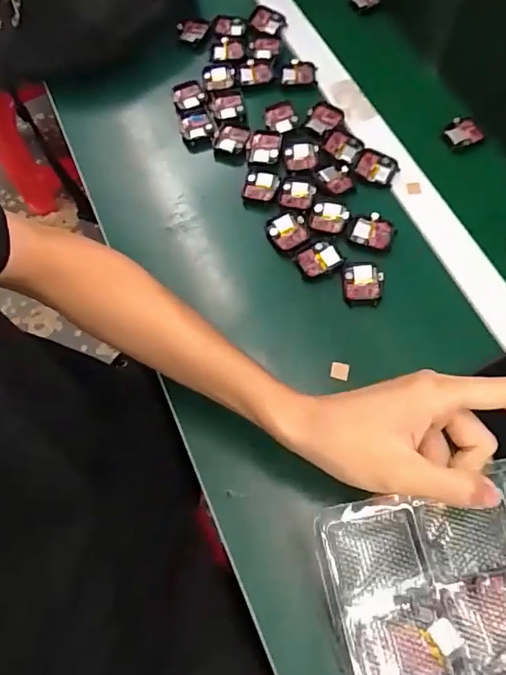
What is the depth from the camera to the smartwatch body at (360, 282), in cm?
48.9
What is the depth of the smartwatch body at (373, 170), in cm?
54.1
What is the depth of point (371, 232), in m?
0.505
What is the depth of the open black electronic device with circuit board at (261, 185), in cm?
54.2
